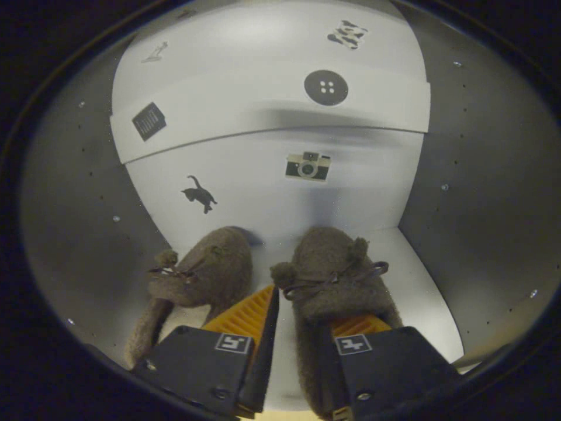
The white shelf located at column 419, row 280 has a depth from the camera of 17cm.
The surface at column 398, row 287 has a depth from the camera of 17cm.
The surface at column 297, row 226 has a depth from the camera of 24cm.
